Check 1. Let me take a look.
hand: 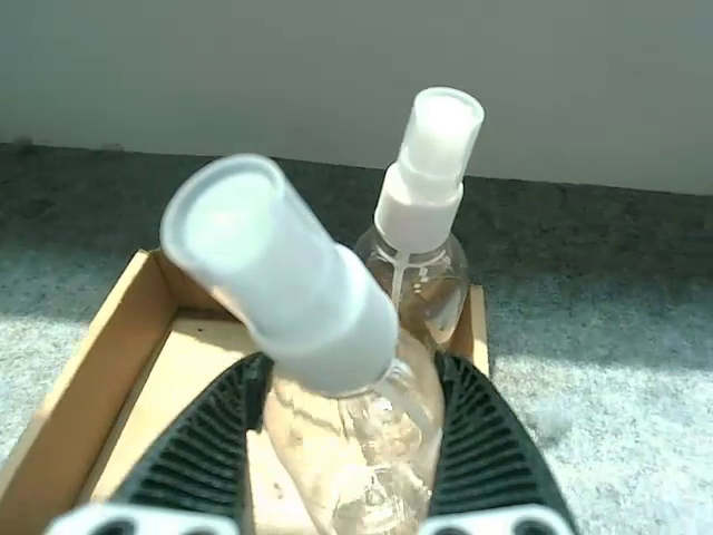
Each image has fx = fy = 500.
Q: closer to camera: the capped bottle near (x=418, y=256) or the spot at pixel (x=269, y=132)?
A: The capped bottle near (x=418, y=256).
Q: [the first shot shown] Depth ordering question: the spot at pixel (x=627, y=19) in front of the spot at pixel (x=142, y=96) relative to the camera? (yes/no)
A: Yes.
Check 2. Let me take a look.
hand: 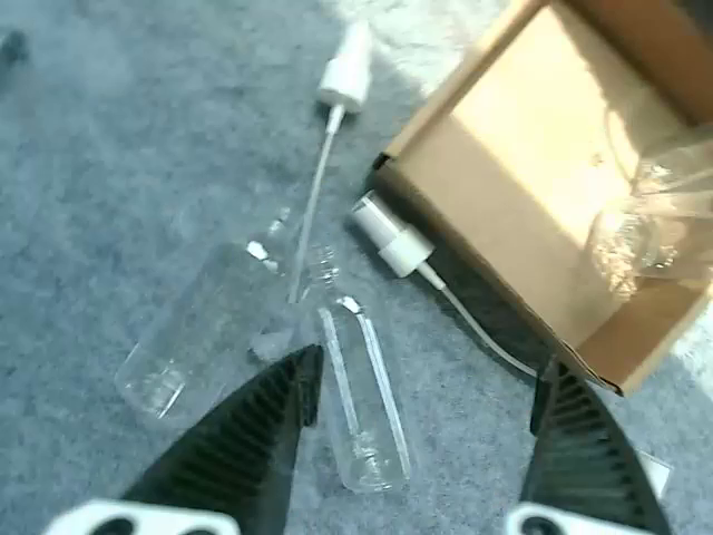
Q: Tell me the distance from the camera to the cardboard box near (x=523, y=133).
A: 27 cm.
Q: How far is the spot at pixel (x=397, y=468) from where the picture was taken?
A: 26 cm.
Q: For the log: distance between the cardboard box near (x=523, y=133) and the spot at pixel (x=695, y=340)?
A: 15 cm.
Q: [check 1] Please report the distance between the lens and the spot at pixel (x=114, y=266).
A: 27 cm.
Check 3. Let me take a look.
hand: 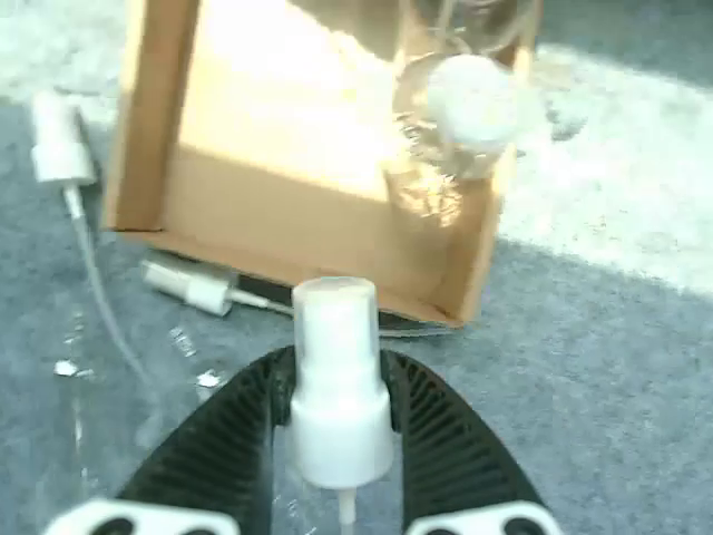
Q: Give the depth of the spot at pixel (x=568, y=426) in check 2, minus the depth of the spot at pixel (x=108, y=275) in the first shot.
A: -17 cm.
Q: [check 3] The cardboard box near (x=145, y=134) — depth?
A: 21 cm.
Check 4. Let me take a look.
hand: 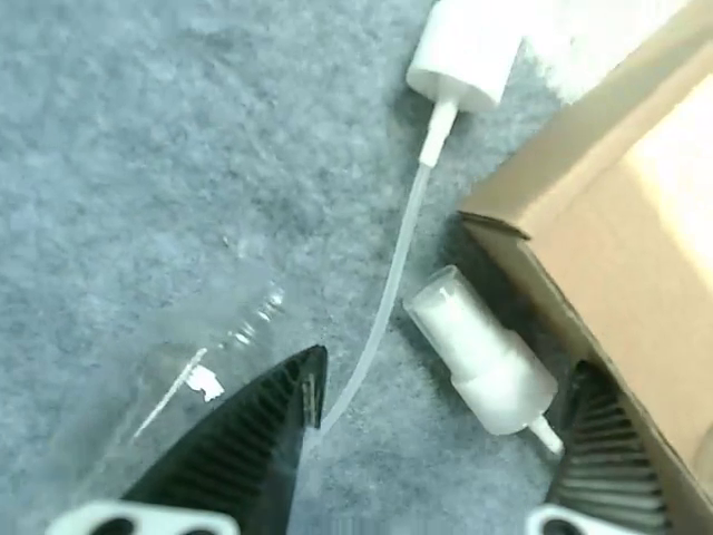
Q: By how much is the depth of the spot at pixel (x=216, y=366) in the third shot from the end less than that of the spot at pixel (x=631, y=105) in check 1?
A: 5 cm.
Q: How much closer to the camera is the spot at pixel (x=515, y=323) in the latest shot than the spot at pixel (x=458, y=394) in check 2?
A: 12 cm.
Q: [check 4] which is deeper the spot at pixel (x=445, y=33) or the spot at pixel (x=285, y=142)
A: The spot at pixel (x=285, y=142).
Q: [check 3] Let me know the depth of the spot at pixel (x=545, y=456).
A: 26 cm.
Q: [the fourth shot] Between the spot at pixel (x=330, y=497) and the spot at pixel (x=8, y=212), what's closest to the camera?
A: The spot at pixel (x=8, y=212).
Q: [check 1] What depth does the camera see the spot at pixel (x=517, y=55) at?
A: 28 cm.
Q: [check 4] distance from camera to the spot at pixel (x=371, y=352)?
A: 14 cm.
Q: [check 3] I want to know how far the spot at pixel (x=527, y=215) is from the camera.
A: 25 cm.
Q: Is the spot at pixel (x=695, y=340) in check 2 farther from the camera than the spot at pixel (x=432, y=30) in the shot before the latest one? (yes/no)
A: Yes.
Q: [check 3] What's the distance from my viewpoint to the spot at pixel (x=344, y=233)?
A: 25 cm.
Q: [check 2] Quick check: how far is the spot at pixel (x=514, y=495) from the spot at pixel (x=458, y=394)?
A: 6 cm.
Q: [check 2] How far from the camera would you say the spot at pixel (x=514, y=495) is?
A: 27 cm.
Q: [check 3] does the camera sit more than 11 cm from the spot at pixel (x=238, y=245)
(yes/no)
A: Yes.
